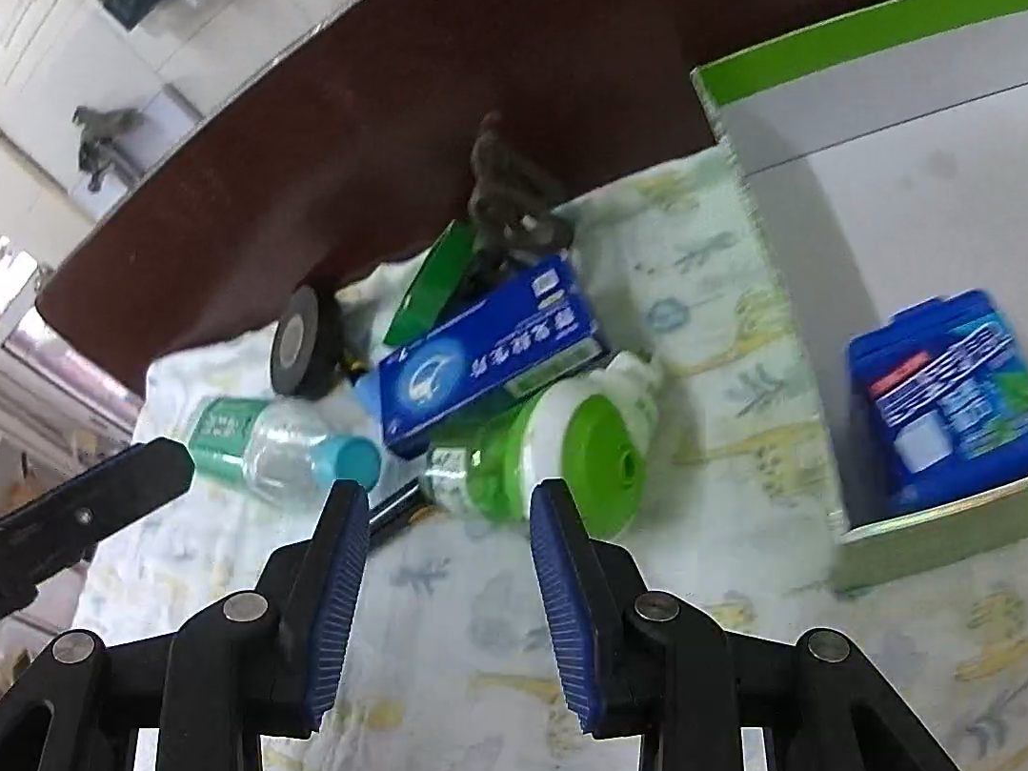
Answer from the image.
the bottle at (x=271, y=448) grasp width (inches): 2.2
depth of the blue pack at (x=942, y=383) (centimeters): 10.9
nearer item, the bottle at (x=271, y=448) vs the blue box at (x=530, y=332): blue box
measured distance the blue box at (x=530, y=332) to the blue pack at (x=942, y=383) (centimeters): 16.0
